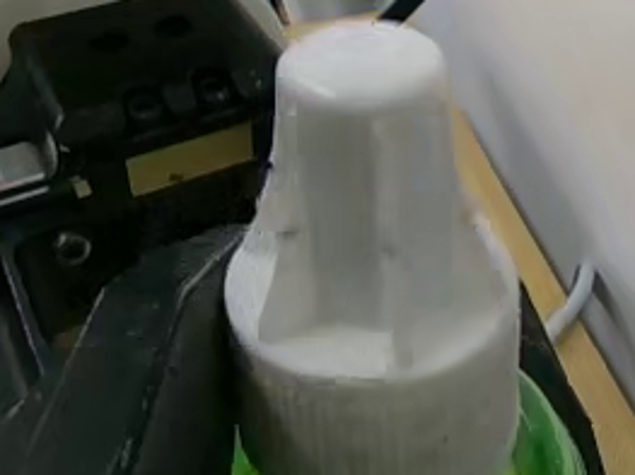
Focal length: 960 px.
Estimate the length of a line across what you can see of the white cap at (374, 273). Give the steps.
True span ≈ 2.7 cm
Opposite edges: (224, 280), (511, 268)
Apparent span = √((511 − 224)² + (280 − 268)²) = 287 px
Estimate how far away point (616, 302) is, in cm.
44.0
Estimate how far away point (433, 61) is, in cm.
8.0
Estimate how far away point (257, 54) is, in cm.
15.2
